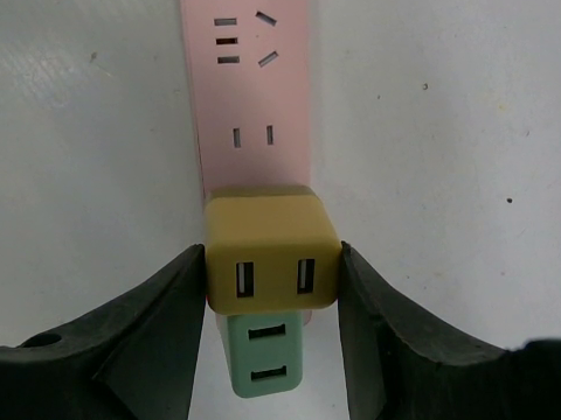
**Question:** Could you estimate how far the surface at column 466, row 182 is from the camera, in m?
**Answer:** 0.232 metres

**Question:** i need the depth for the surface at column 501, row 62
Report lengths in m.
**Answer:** 0.210 metres

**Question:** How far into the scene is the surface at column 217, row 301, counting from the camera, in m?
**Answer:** 0.137 metres

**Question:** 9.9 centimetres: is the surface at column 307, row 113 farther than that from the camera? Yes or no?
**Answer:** yes

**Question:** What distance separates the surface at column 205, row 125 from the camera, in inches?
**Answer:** 6.6 inches

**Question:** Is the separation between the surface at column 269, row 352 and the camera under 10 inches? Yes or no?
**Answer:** yes

